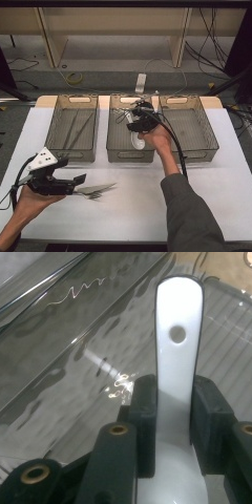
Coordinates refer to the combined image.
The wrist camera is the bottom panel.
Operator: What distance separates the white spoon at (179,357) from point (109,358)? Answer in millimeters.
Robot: Approximately 113 millimeters.
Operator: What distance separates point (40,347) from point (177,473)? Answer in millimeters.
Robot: Approximately 149 millimeters.
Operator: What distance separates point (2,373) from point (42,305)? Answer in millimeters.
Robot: Approximately 58 millimeters.
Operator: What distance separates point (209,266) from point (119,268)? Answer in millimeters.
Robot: Approximately 102 millimeters.
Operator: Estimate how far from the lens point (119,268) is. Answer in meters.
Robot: Around 0.205 meters.
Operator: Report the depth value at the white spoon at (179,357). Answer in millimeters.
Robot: Maybe 82 millimeters.
